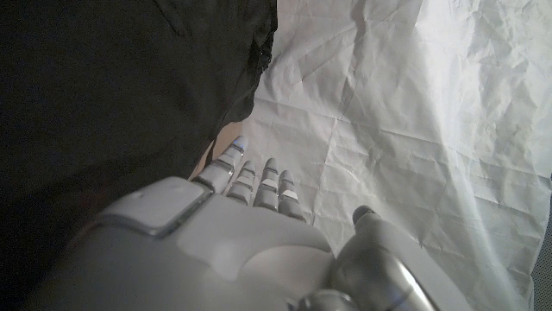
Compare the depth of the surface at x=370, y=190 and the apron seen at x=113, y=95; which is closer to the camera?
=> the apron seen at x=113, y=95
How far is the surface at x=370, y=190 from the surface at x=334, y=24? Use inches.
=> 16.5 in
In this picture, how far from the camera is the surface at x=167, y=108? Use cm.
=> 18.0 cm
